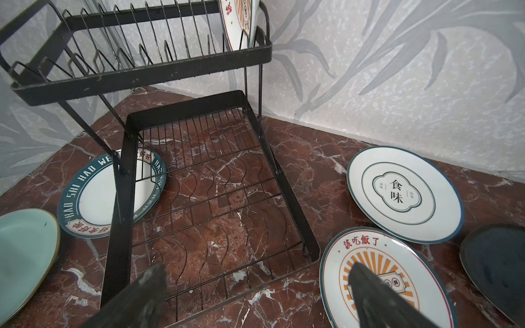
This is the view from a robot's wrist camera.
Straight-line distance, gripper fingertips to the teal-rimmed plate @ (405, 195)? 16.0in
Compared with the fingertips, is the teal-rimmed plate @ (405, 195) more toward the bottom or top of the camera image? top
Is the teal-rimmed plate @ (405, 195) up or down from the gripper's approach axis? down
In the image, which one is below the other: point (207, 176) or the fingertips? the fingertips
